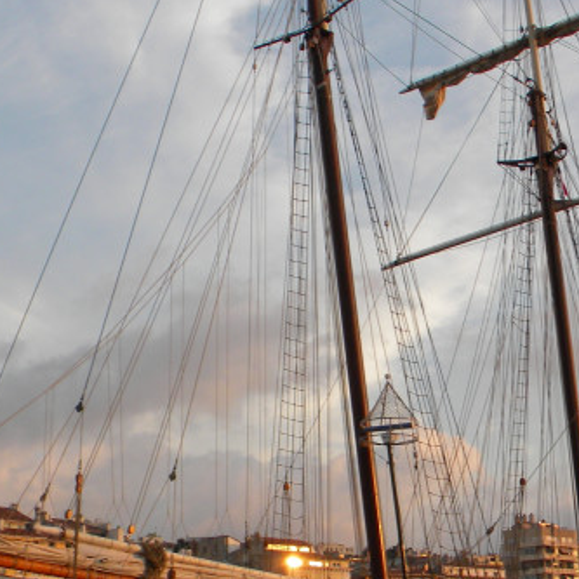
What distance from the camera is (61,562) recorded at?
20531 mm

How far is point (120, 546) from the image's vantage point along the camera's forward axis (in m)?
21.6

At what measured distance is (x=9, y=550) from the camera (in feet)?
66.3

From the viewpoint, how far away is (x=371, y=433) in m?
26.1

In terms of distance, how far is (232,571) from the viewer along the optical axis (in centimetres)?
2261

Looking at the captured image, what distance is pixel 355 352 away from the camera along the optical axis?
2720 centimetres

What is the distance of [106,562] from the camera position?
21.3 meters

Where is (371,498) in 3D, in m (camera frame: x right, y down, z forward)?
(2.13, 5.46, 25.73)

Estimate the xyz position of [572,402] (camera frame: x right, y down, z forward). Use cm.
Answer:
(1063, 426, 3707)

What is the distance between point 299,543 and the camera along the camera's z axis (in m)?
26.5

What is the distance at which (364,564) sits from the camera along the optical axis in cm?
3223
